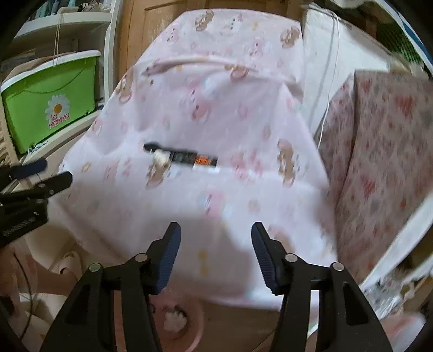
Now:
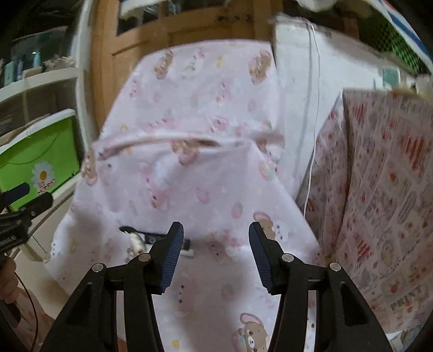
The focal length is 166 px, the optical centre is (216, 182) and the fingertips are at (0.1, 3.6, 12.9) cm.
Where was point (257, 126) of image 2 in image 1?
[284, 77]
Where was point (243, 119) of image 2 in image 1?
[272, 71]
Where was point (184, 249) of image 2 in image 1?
[212, 166]
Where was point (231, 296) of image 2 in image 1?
[258, 209]
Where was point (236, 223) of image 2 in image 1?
[264, 145]
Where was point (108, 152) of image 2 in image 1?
[156, 68]
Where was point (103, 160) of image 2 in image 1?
[147, 75]
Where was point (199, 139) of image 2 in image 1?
[246, 67]
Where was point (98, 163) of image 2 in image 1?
[141, 78]
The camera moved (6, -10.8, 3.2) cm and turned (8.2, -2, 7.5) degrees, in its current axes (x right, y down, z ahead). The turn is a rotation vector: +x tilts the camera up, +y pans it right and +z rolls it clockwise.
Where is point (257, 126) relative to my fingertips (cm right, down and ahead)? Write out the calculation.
Match in image 1: (284, 77)
Lens distortion: too large to triangulate
Estimated depth ≈ 29.9 cm
Right of the camera ≈ 7.8 cm
Down from the camera ≈ -10.7 cm
From the fingertips = (right, down, depth) - fingertips = (7.8, -10.7, 29.9) - (0.1, 3.6, 12.9) = (7.7, -14.3, 17.0) cm
Between the fingers? no
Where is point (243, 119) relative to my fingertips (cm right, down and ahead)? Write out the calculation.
Match in image 1: (272, 71)
Lens distortion: too large to triangulate
Estimated depth ≈ 32.7 cm
Right of the camera ≈ 5.7 cm
Down from the camera ≈ -13.2 cm
From the fingertips = (right, down, depth) - fingertips = (5.7, -13.2, 32.7) - (0.1, 3.6, 12.9) = (5.6, -16.8, 19.8) cm
Between the fingers? no
